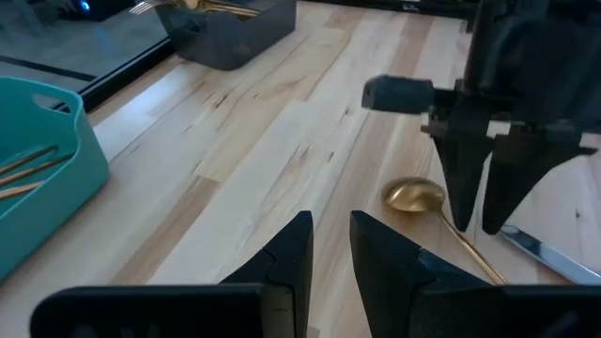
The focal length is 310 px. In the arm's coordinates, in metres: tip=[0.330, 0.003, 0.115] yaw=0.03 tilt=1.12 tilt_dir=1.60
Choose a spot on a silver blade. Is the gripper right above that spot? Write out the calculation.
Silver blade: at (564, 266)
Going straight down, the gripper lands at: (321, 333)
Error right in the picture ~ 0.175 m
Error up in the picture ~ 0.040 m
Picture right, in the arm's axes = (cos(yaw), sin(yaw)) = (cos(0.03), sin(0.03)) = (1.000, 0.030)
Picture up, in the arm's axes = (-sin(yaw), cos(yaw)) = (-0.030, 1.000)
Move = error right * picture right + error up * picture up = 0.175 * (1.000, 0.030) + 0.040 * (-0.030, 1.000) = (0.174, 0.045) m
New position = tip + move = (0.330, 0.003) + (0.174, 0.045) = (0.504, 0.048) m
Length of the move = sqrt(0.174**2 + 0.045**2) = 0.180 m
Lined up (within 0.02 m)? 0.180 >= 0.02, so no
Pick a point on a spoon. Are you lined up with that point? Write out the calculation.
Spoon: at (411, 193)
Going straight down, the gripper lands at: (321, 333)
Error right in the picture ~ 0.076 m
Error up in the picture ~ 0.097 m
Picture right, in the arm's axes = (cos(yaw), sin(yaw)) = (cos(0.03), sin(0.03)) = (1.000, 0.030)
Picture up, in the arm's axes = (-sin(yaw), cos(yaw)) = (-0.030, 1.000)
Move = error right * picture right + error up * picture up = 0.076 * (1.000, 0.030) + 0.097 * (-0.030, 1.000) = (0.073, 0.099) m
New position = tip + move = (0.330, 0.003) + (0.073, 0.099) = (0.403, 0.102) m
Length of the move = sqrt(0.073**2 + 0.099**2) = 0.123 m
Lined up (within 0.02 m)? 0.123 >= 0.02, so no
